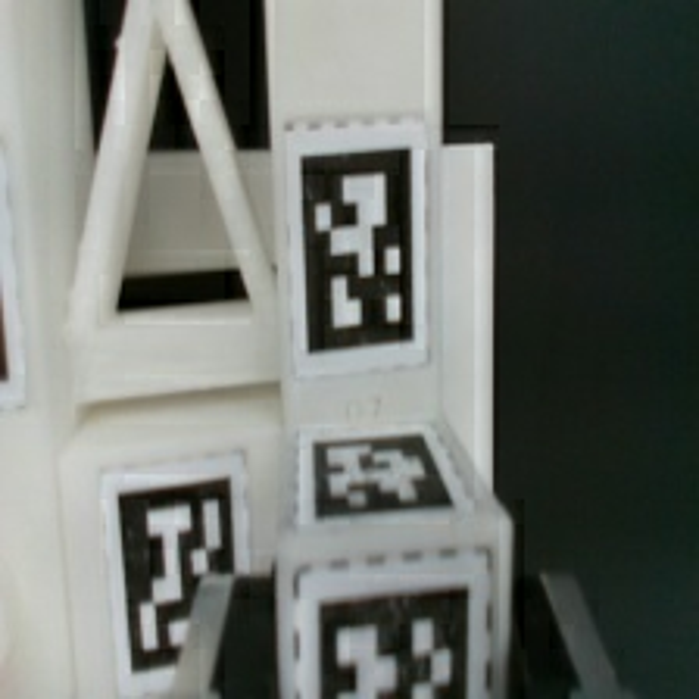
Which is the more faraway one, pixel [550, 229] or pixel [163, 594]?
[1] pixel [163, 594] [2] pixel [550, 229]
[2] pixel [550, 229]
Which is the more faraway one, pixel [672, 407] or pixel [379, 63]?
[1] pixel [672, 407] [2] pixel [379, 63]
[1] pixel [672, 407]
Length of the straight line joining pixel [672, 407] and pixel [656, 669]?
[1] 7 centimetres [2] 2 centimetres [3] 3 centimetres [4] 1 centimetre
[1] 7 centimetres
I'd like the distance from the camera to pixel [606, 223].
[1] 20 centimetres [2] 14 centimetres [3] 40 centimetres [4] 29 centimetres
[1] 20 centimetres
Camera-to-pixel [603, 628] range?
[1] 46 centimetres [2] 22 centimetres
[2] 22 centimetres
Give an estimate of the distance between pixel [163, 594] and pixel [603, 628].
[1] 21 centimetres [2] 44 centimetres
[1] 21 centimetres
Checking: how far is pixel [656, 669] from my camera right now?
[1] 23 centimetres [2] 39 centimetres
[1] 23 centimetres
